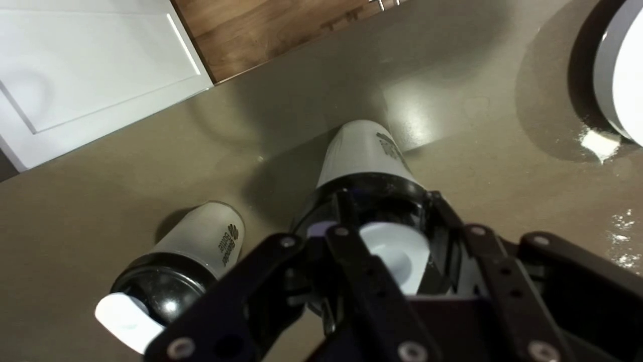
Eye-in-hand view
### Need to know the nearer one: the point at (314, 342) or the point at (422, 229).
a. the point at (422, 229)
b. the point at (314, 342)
a

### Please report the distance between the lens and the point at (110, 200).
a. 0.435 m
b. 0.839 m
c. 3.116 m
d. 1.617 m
a

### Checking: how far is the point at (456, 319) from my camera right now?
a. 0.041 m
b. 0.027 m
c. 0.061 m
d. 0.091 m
d

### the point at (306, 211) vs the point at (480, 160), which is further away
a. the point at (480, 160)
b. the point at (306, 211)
a

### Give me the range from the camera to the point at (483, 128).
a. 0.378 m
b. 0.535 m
a

